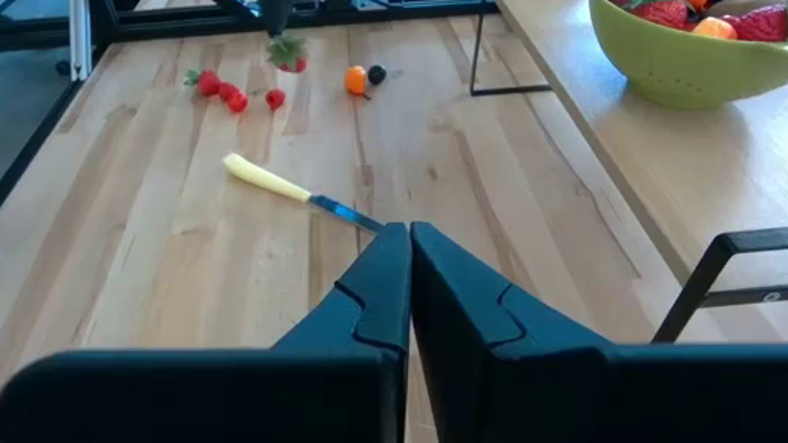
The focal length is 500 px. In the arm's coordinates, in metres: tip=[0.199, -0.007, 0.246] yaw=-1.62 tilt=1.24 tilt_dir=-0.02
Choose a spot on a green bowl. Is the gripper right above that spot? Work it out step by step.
Green bowl: at (690, 72)
Going straight down, the gripper lands: below the image
Offset right in the image ≈ 0.175 m
Offset up in the image ≈ 0.189 m
Image right, in the arm's axes = (cos(yaw), sin(yaw)) = (cos(-1.62), sin(-1.62)) = (-0.049, -0.999)
Image up, in the arm's axes = (-sin(yaw), cos(yaw)) = (0.999, -0.049)
Move = offset right * image right + offset up * image up = 0.175 * (-0.049, -0.999) + 0.189 * (0.999, -0.049) = (0.180, -0.184) m
Goal = tip + move = (0.199, -0.007) + (0.180, -0.184) = (0.379, -0.191) m
Length of the move = sqrt(0.180^2 + (-0.184)^2) = 0.257 m
Lined up (within 0.02 m)? 0.257 >= 0.02, so no
